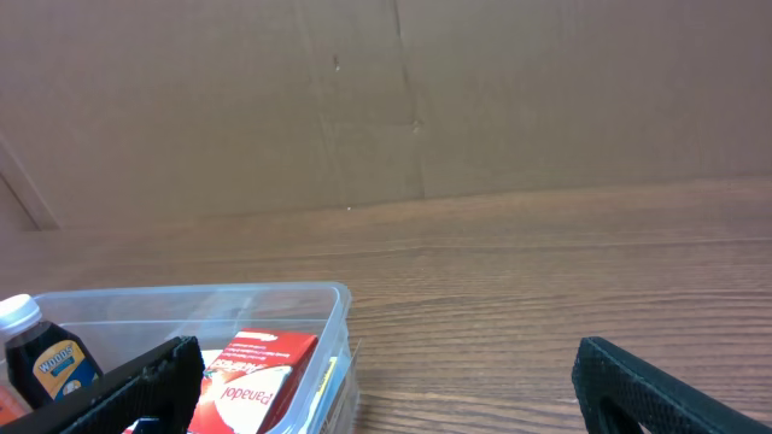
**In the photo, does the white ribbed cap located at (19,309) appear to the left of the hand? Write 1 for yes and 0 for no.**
1

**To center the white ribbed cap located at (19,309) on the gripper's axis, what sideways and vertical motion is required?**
Move the gripper 29.7 centimetres to the left and 13.0 centimetres down.

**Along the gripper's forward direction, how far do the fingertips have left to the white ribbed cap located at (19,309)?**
Close to 18.2 centimetres.

